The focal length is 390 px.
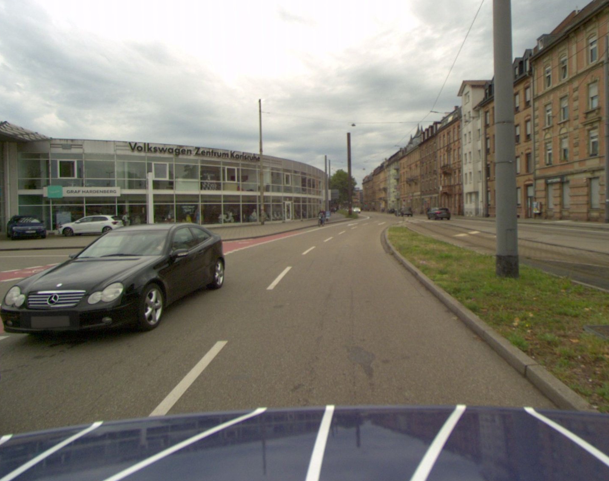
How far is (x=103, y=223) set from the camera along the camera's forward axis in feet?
92.9

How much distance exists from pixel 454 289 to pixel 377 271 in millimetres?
3079

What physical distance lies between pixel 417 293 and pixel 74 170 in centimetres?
3087

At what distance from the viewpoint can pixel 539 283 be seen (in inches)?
285

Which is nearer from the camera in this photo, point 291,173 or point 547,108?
point 547,108

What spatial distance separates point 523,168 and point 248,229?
92.7ft

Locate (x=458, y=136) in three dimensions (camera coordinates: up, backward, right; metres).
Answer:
(15.85, -56.68, 23.69)

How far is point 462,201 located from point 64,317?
57638mm

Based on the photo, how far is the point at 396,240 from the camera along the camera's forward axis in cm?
1721

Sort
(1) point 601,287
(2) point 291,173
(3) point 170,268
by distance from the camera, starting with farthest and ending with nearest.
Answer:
(2) point 291,173, (1) point 601,287, (3) point 170,268

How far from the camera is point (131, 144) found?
3148cm

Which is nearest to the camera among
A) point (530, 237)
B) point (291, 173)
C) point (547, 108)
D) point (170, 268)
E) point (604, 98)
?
point (170, 268)

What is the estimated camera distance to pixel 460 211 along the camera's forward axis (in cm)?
5781

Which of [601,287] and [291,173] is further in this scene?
[291,173]

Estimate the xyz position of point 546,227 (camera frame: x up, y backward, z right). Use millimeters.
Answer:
(945, -26232, 17190)

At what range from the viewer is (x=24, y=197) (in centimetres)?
3067

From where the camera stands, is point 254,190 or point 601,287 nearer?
point 601,287

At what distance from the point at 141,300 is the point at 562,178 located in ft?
117

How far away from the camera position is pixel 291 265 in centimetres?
1182

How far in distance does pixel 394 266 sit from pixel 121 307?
24.4 feet

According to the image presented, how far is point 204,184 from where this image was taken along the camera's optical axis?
35.7 m

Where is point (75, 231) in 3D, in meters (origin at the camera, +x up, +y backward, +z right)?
(0.69, -28.19, -15.83)

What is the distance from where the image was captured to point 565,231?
2178 centimetres
